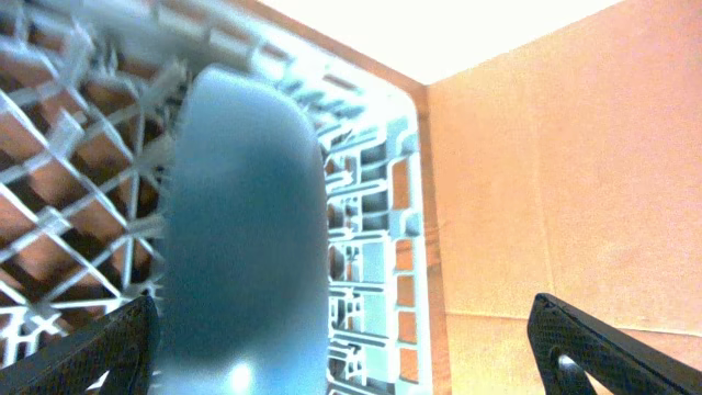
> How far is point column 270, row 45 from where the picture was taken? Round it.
about 30 cm
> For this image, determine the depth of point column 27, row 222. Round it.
about 23 cm
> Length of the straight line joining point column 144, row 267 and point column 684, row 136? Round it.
about 56 cm
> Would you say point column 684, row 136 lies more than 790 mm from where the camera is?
no
